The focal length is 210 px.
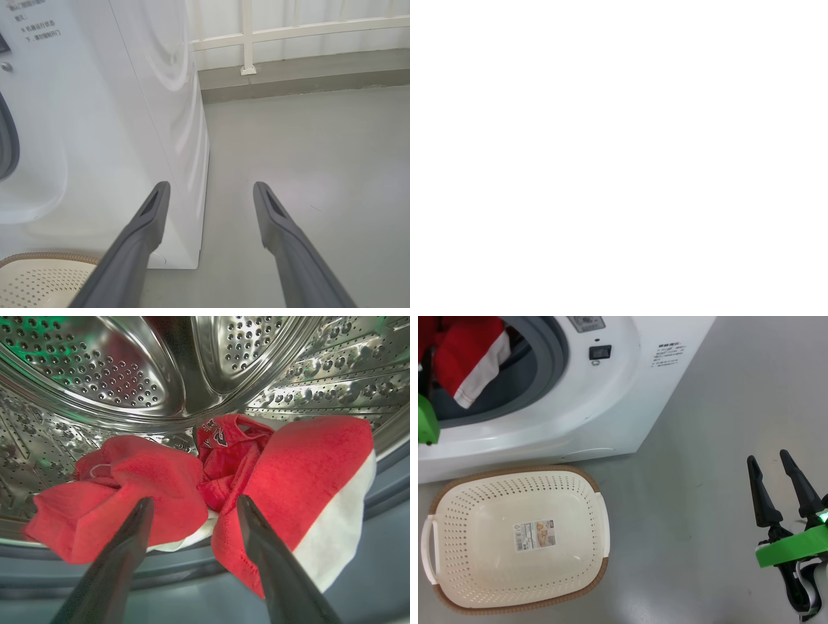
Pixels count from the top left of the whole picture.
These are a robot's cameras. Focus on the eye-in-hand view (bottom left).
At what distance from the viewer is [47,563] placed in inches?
5.89

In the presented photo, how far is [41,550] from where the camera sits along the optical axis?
15.3 cm

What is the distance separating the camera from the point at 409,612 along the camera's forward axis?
0.356ft

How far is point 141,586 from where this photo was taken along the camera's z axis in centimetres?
16.3

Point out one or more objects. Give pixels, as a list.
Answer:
- clothes (304, 466)
- perforated steel drum (100, 371)

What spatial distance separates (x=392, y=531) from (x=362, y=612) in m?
0.052

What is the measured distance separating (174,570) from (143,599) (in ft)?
0.100

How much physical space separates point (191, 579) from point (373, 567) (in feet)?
0.411

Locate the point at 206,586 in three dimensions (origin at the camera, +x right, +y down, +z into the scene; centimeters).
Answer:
(0.1, 9.1, 16.4)

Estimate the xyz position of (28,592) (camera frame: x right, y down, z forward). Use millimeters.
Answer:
(-116, 80, 131)

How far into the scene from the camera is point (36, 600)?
5.12 inches

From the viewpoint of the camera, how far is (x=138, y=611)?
152 millimetres

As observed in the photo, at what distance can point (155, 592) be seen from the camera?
161mm

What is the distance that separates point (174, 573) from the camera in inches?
6.72
